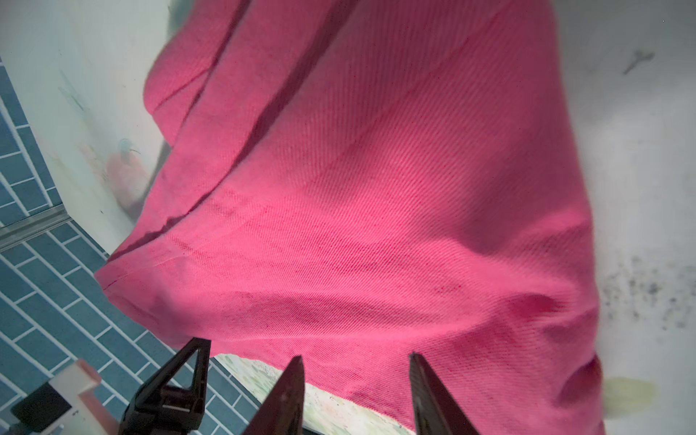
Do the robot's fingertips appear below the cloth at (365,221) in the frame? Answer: Yes
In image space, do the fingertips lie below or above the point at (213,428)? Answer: Above
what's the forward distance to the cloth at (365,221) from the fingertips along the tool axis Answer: 1.7 inches
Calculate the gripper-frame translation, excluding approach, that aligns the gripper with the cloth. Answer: Right 0.3 inches and up 1.4 inches
